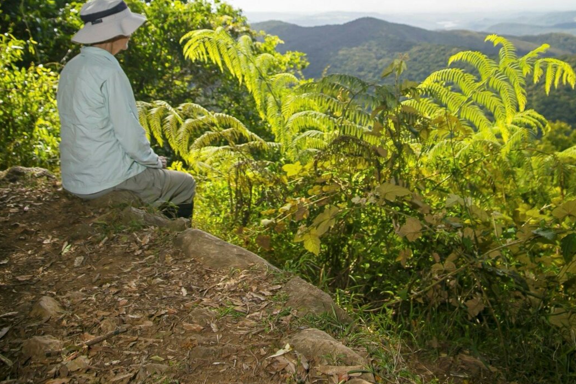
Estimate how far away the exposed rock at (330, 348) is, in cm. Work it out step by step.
Endpoints: (307, 328), (365, 365)
True size ≈ 28.8 cm
Size in the image = √((365 - 307)² + (365 - 328)²) = 69 px
Focal length ≈ 530 px
Depth = focal length · true size / size in the image = 530 · 28.8 / 69 = 221.2 cm
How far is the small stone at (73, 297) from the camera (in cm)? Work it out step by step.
Endpoints: (63, 301), (87, 295)
True size ≈ 12.4 cm
Size in the image = √((87 - 63)² + (301 - 295)²) = 25 px
Depth = focal length · true size / size in the image = 530 · 12.4 / 25 = 262.9 cm
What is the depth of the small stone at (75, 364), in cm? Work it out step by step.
Endpoints: (67, 369), (89, 359)
True size ≈ 9.5 cm
Size in the image = √((89 - 67)² + (369 - 359)²) = 24 px
Depth = focal length · true size / size in the image = 530 · 9.5 / 24 = 209.8 cm
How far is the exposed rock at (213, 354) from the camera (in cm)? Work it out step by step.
Endpoints: (190, 352), (236, 352)
True size ≈ 19.3 cm
Size in the image = 236 - 190 = 46 px
Depth = focal length · true size / size in the image = 530 · 19.3 / 46 = 222.4 cm
